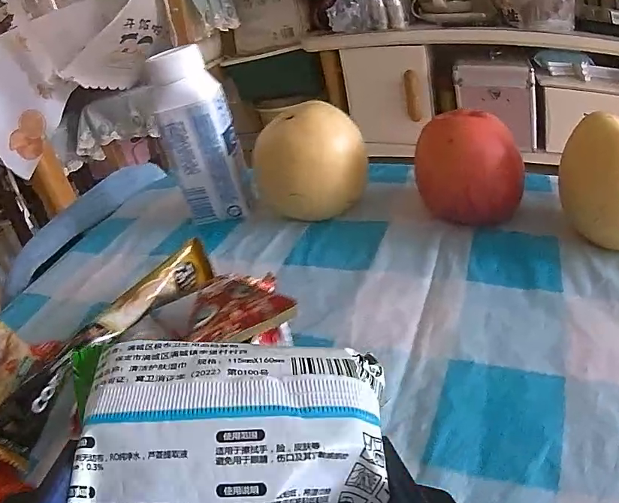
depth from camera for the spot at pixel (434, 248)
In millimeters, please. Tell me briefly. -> Roughly 272 mm.
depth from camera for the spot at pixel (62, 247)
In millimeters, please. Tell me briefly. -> Roughly 390 mm.
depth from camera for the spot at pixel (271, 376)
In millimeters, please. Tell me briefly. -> Roughly 106 mm.
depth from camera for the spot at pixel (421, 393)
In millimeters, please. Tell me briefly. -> Roughly 185 mm.
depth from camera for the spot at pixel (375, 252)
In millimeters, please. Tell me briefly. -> Roughly 279 mm.
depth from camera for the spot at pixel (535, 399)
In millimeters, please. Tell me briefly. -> Roughly 170 mm.
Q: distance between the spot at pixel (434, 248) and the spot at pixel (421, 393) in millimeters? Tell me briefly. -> Around 109 mm.
